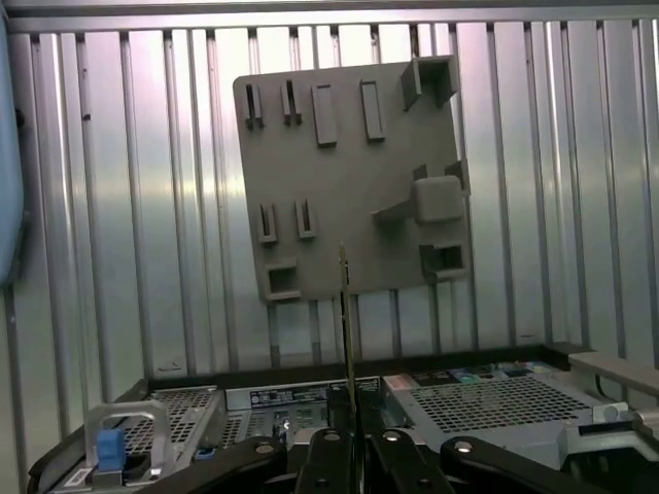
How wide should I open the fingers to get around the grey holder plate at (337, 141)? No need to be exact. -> About 20 centimetres.
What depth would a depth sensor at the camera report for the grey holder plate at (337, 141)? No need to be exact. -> About 39 centimetres.
